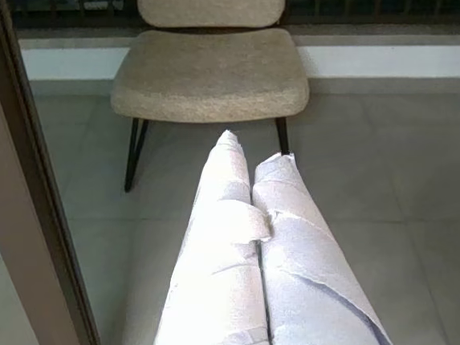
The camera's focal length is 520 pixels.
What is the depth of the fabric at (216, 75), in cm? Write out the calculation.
Physical size ≈ 60.5 cm
Endpoints: (115, 77), (305, 74)
Size in pixels = √((305 − 115)² + (77 − 74)²) = 190 px
Distance = focal length × physical size ÷ size in pixels = 520 × 60.5 ÷ 190 = 165.6 cm
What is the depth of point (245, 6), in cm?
191.5
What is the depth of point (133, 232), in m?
1.73
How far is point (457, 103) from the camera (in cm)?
216.9
